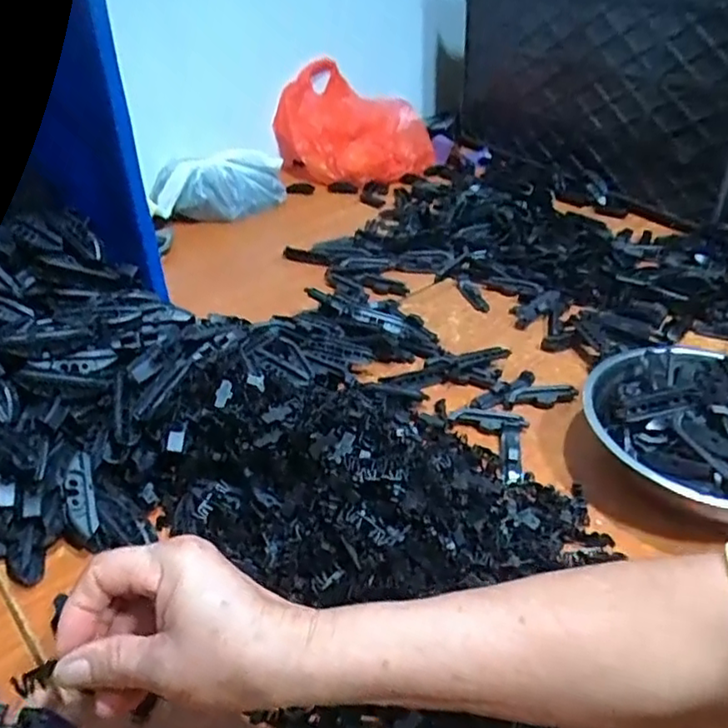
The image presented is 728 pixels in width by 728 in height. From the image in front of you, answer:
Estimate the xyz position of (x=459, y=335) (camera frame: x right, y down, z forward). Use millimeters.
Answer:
(111, -33, 745)

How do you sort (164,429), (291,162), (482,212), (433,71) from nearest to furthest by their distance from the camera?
(164,429)
(482,212)
(291,162)
(433,71)

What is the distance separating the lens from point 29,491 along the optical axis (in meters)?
0.493

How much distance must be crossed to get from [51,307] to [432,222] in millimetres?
548

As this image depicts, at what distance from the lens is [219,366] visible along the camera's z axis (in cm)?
54.7

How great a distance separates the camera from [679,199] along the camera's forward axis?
3.329 feet

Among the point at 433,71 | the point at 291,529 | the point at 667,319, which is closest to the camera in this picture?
the point at 291,529

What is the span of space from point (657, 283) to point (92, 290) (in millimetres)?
639

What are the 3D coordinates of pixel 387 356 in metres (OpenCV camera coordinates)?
(0.026, -0.008, 0.691)

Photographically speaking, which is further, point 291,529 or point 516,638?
point 291,529

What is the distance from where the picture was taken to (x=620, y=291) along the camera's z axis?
0.793 metres

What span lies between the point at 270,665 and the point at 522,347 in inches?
20.22

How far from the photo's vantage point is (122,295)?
1.952 ft

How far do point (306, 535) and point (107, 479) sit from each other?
18.5 cm

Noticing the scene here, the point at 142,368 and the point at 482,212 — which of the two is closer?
the point at 142,368

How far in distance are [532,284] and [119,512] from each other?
0.558 m

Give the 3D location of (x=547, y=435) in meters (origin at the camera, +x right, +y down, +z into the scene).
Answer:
(0.172, 0.067, 0.601)

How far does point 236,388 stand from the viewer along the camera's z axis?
529mm

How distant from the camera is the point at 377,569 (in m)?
0.432

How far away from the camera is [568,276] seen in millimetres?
810

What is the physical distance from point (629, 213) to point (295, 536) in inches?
32.26

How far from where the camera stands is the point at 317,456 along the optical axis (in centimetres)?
46.0

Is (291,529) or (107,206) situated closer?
(291,529)
